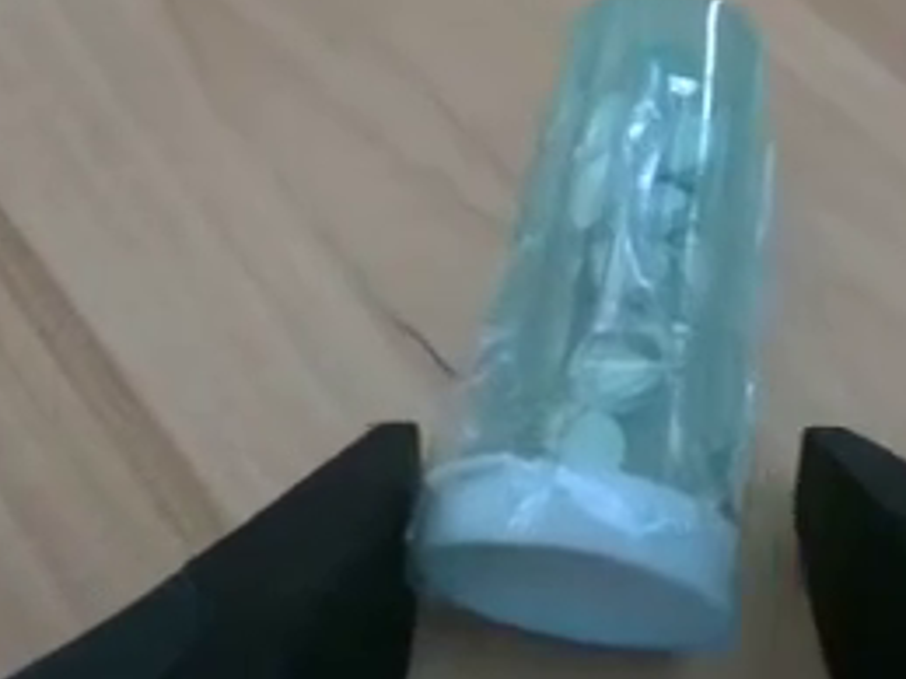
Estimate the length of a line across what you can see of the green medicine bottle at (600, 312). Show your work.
Actual size ≈ 2.6 cm
Endpoints: (493, 303), (762, 327)
Apparent size = √((762 − 493)² + (327 − 303)²) = 270 px
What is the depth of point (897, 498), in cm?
8.8
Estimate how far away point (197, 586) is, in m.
0.070
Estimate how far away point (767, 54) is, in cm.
14.2
